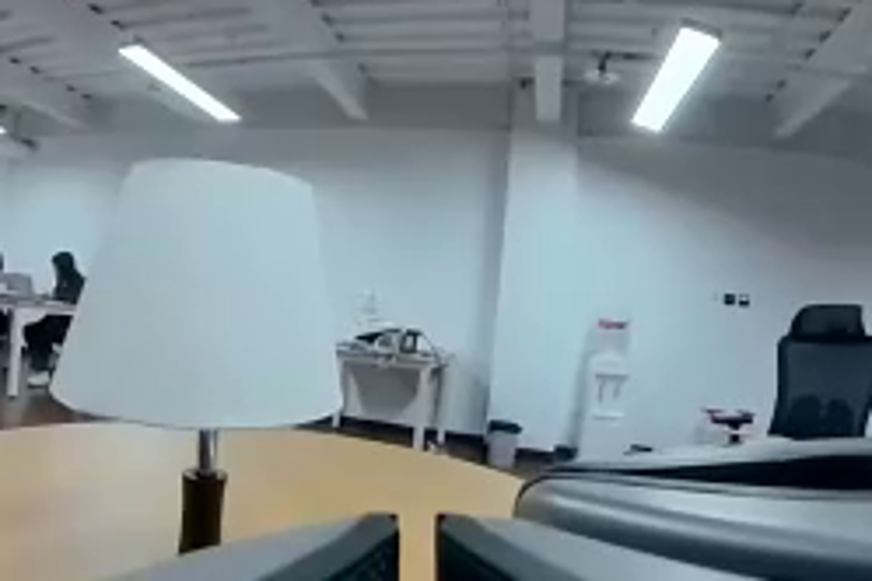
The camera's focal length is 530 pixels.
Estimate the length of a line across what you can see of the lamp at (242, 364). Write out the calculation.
Real size ≈ 18.6 cm
Endpoints: (80, 308), (338, 398)
Size in pixels = √((338 − 80)² + (398 − 308)²) = 273 px
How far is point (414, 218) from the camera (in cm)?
446.9
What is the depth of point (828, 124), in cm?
369.9
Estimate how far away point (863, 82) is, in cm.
316.8
